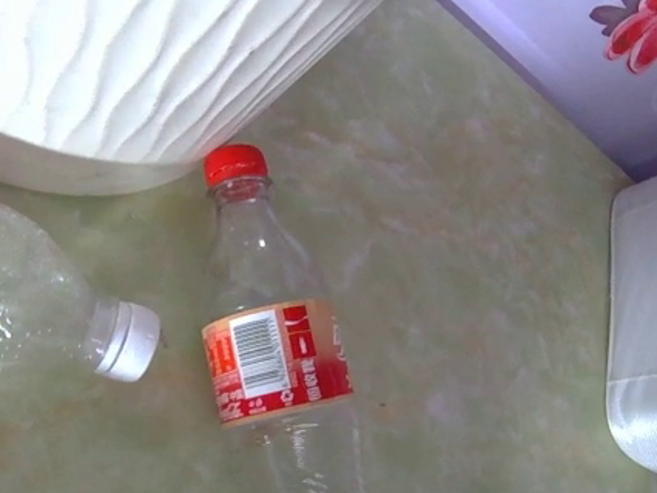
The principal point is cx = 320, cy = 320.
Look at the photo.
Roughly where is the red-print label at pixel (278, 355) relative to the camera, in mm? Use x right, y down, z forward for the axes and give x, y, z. [-17, 14, 250]
